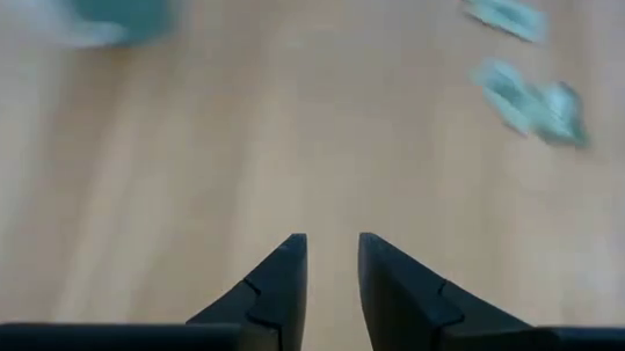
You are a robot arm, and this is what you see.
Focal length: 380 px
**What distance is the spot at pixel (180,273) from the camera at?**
About 9 inches.

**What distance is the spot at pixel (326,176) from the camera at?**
About 10 inches.

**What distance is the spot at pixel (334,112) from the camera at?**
About 11 inches.

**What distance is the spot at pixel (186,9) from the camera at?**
About 11 inches.

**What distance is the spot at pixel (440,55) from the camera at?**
About 12 inches.

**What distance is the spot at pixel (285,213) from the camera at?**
About 10 inches.

